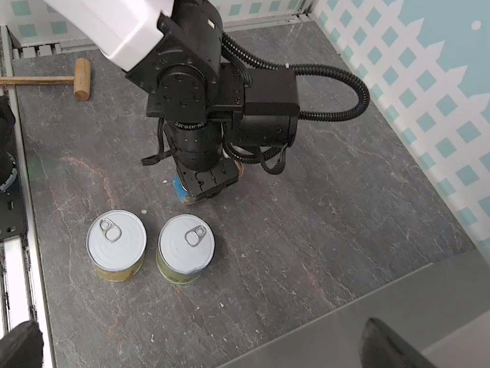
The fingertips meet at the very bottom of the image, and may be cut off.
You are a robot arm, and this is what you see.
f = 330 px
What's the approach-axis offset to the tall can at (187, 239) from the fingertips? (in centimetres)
approx. 28.1 cm
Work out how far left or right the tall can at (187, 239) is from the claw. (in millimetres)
14 mm to the left
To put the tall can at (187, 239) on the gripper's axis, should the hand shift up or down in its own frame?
down
